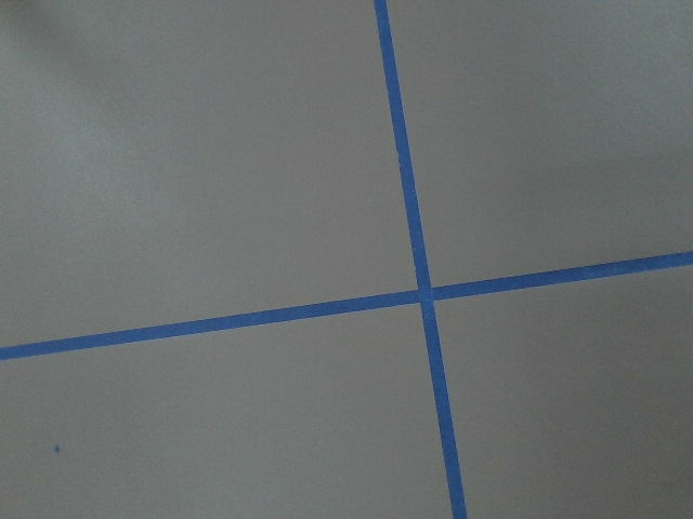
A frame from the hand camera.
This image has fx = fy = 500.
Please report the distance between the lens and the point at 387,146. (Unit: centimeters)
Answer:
39.5 centimetres.
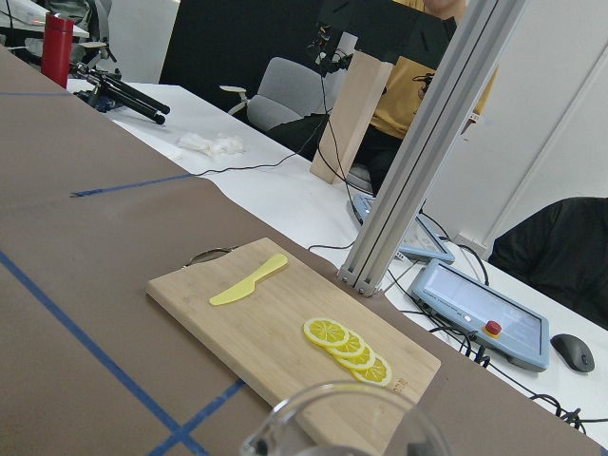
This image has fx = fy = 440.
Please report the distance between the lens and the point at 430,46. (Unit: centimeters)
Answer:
115.5 centimetres.
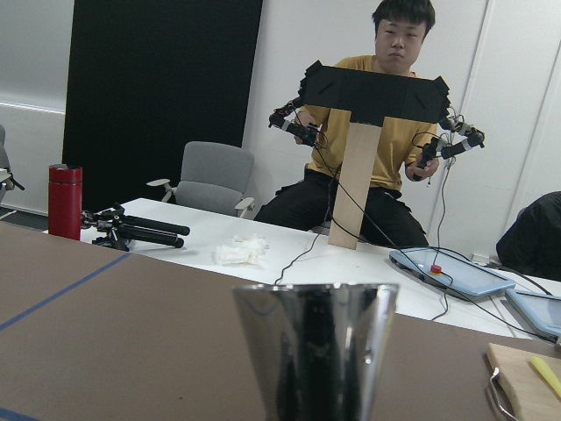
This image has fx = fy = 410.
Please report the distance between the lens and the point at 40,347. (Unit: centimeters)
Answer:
48.7 centimetres.
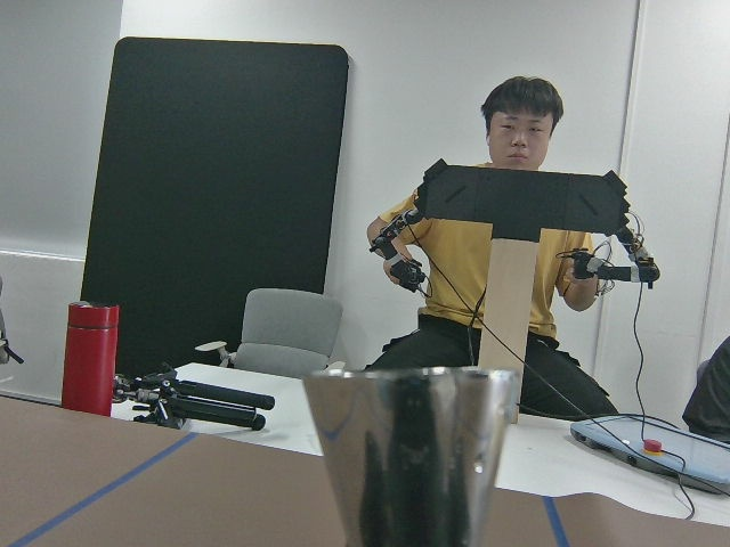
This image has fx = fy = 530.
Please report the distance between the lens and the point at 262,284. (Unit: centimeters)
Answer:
244.0 centimetres.
